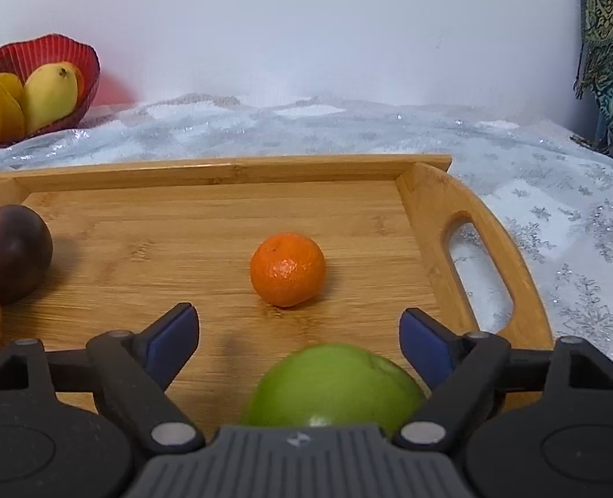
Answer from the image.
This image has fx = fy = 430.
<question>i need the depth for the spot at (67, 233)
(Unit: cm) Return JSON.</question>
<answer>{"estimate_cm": 26.3}</answer>
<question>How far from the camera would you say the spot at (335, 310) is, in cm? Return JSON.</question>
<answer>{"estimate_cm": 21.0}</answer>
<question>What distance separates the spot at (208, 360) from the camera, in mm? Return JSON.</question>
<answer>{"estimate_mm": 187}</answer>
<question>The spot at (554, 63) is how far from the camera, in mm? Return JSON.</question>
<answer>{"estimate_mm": 541}</answer>
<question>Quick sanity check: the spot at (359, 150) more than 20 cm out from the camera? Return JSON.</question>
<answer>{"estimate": true}</answer>
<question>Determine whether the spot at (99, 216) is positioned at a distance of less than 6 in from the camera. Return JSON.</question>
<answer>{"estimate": false}</answer>
